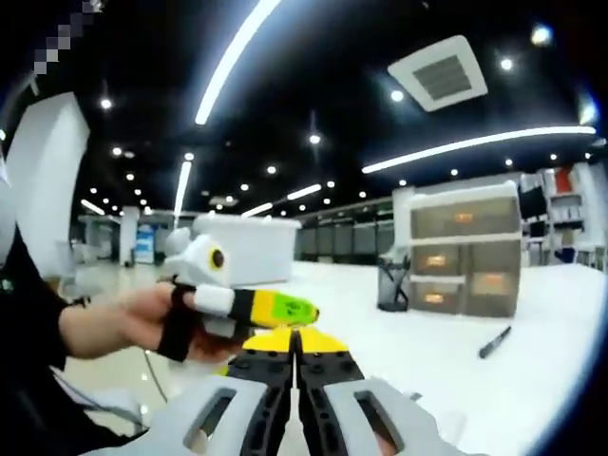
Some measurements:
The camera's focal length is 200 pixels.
<question>Which one is less deep in the scene, the surface at (x=464, y=245) or the surface at (x=316, y=112)?
[1] the surface at (x=464, y=245)
[2] the surface at (x=316, y=112)</question>
<answer>[1] the surface at (x=464, y=245)</answer>
<question>Give me the direct distance from the surface at (x=362, y=362) to the surface at (x=253, y=123).
[1] 0.80 m
[2] 1.62 m
[3] 3.30 m
[4] 0.39 m</question>
<answer>[3] 3.30 m</answer>
<question>Which of these two is further from the camera: the surface at (x=165, y=127), the surface at (x=362, y=362)?
[1] the surface at (x=165, y=127)
[2] the surface at (x=362, y=362)</question>
<answer>[1] the surface at (x=165, y=127)</answer>
